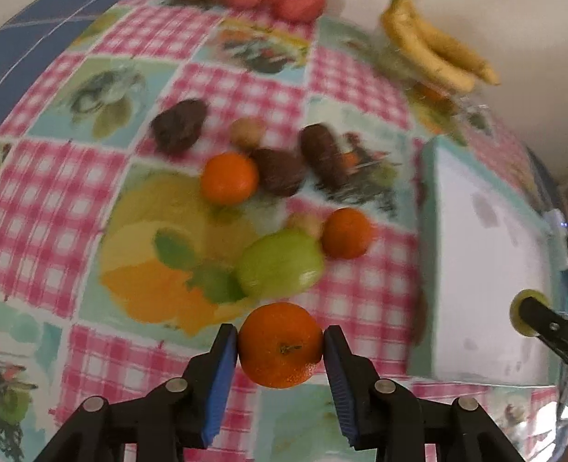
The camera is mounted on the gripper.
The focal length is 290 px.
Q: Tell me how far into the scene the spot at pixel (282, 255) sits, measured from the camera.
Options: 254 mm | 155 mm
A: 155 mm
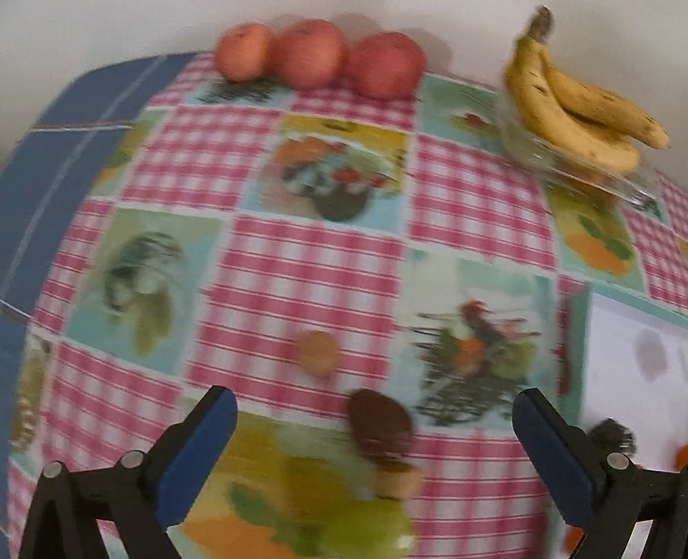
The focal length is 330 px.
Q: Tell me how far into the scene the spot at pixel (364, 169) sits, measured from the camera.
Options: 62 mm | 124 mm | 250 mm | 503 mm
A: 250 mm
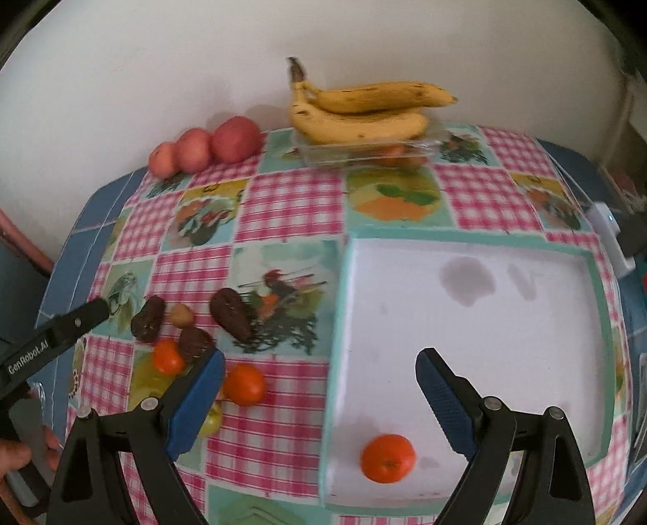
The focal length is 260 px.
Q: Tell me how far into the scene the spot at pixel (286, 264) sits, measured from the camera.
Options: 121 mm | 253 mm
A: 253 mm
